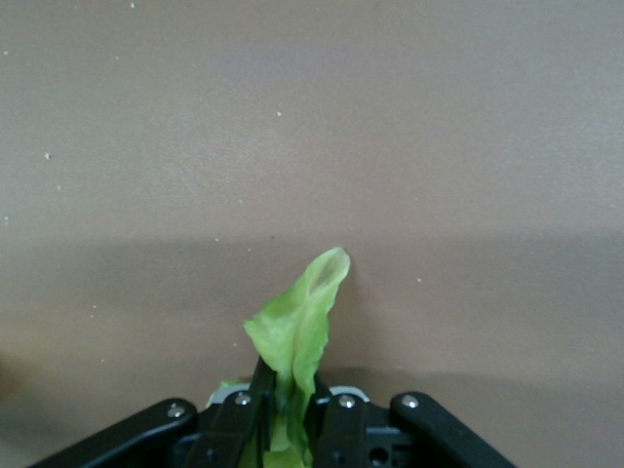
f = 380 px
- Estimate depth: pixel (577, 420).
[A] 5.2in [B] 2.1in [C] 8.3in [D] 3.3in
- [A]
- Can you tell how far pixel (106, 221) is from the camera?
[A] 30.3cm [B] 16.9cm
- [B]
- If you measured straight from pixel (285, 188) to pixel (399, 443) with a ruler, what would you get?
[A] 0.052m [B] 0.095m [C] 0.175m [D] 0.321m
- [B]
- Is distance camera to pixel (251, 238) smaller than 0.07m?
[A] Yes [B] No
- [B]
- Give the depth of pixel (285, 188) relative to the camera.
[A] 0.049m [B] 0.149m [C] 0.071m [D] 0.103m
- [B]
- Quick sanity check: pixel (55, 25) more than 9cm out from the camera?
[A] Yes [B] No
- [A]
